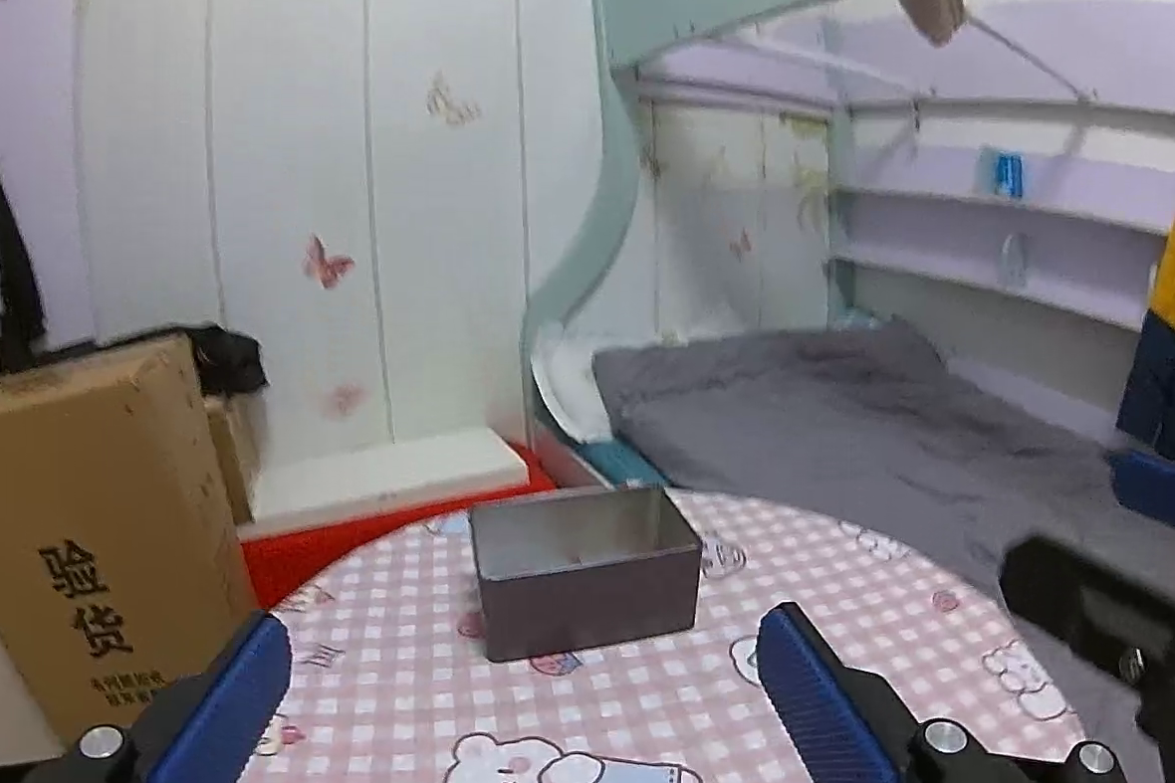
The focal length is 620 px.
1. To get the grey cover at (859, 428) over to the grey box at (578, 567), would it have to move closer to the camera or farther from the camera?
closer
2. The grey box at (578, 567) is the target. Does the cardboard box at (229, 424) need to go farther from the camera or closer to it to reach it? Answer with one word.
closer
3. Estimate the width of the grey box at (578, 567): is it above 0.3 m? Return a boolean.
false
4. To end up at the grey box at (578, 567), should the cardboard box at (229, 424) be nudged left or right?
right
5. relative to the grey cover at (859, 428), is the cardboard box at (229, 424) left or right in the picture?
left
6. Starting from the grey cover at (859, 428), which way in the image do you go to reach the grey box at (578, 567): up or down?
down
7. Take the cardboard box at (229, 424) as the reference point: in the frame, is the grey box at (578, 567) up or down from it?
down
